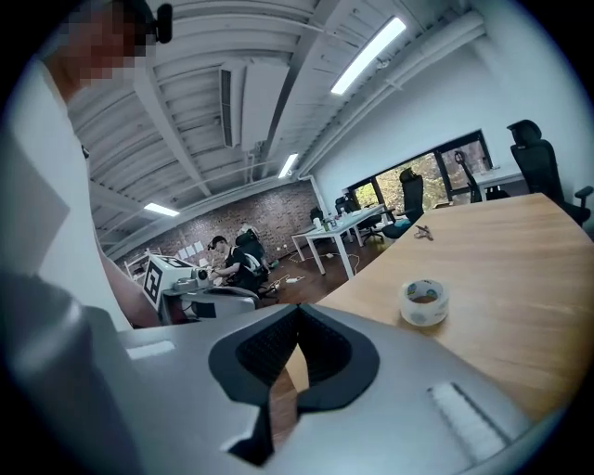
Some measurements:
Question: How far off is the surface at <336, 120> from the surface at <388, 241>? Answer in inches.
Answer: 103.0 in

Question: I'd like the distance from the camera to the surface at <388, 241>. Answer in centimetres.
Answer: 222.0 cm

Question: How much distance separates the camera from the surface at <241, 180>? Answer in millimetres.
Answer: 3558 mm

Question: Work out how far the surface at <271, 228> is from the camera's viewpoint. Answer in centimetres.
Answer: 405.5 cm

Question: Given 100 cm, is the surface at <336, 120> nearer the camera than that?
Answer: nope

